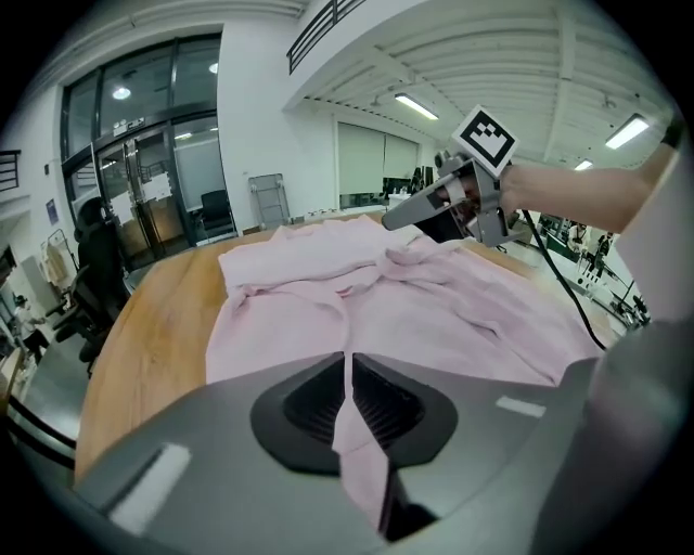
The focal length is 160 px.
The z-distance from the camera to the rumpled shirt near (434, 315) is 0.21 metres.
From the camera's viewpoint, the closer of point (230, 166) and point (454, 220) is point (454, 220).
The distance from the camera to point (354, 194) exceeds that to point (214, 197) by 1.78 metres.
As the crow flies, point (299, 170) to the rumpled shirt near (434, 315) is 3.71 metres.
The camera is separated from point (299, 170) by 3.00 metres.
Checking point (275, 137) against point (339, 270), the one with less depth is point (339, 270).
